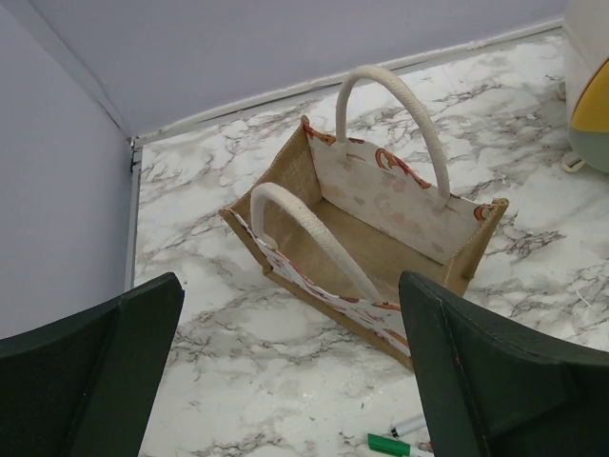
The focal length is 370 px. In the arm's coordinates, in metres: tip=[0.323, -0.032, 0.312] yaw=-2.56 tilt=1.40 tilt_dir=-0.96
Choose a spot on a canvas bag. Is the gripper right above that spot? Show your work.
Canvas bag: pixel (339, 218)
Where the gripper would land: (351, 384)
Error right in the picture ≈ -0.001 m
Error up in the picture ≈ 0.204 m
Picture right, in the arm's axes = (cos(yaw), sin(yaw)) = (cos(-2.56), sin(-2.56)) = (-0.836, -0.549)
Picture up, in the arm's axes = (-sin(yaw), cos(yaw)) = (0.549, -0.836)
Move = error right * picture right + error up * picture up = -0.001 * (-0.836, -0.549) + 0.204 * (0.549, -0.836) = (0.113, -0.170) m
New position = tip + move = (0.323, -0.032) + (0.113, -0.170) = (0.436, -0.202) m
Length of the move = sqrt(0.113^2 + (-0.170)^2) = 0.204 m
Lined up (within 0.02 m)? 0.204 >= 0.02, so no
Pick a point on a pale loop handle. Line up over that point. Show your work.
Pale loop handle: pixel (267, 190)
Where the gripper would land: (351, 384)
Error right in the picture ≈ -0.025 m
Error up in the picture ≈ 0.079 m
Picture right, in the arm's axes = (cos(yaw), sin(yaw)) = (cos(-2.56), sin(-2.56)) = (-0.836, -0.549)
Picture up, in the arm's axes = (-sin(yaw), cos(yaw)) = (0.549, -0.836)
Move = error right * picture right + error up * picture up = -0.025 * (-0.836, -0.549) + 0.079 * (0.549, -0.836) = (0.064, -0.052) m
New position = tip + move = (0.323, -0.032) + (0.064, -0.052) = (0.387, -0.084) m
Length of the move = sqrt(0.064^2 + (-0.052)^2) = 0.082 m
Lined up to begin with (within 0.02 m)? 0.082 >= 0.02, so no
